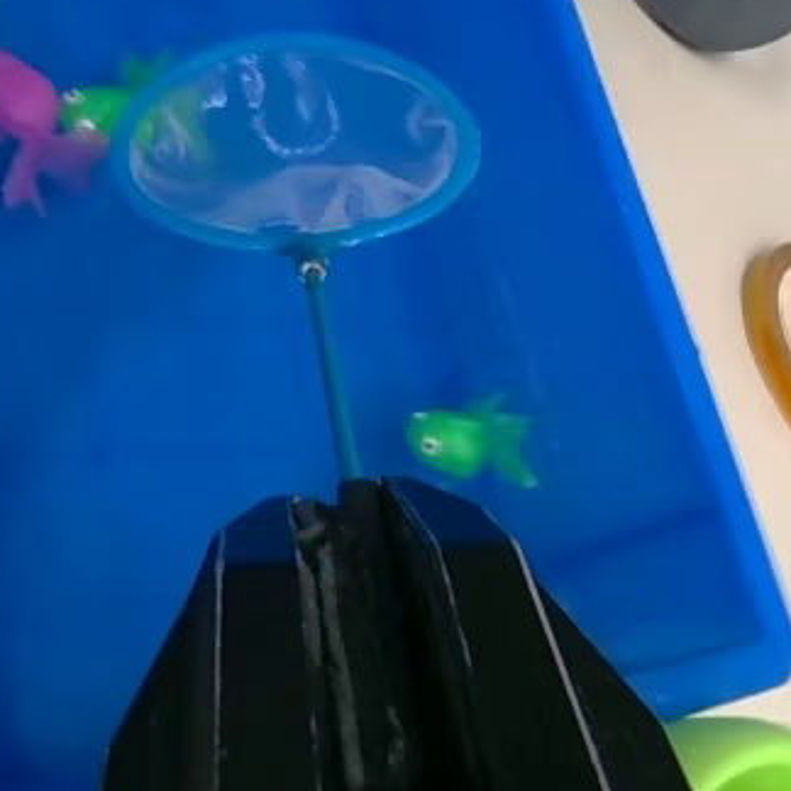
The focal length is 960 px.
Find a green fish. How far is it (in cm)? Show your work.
Position in the image: (469, 445)
Edges: (411, 443), (523, 443)
Apparent size = 523 - 411 = 112 px
Physical size ≈ 3.0 cm
Depth = focal length · physical size / apparent size = 960 · 3.0 / 112 = 25.7 cm
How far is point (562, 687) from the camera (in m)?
0.06
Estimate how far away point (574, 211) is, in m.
0.24
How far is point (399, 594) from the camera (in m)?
0.08
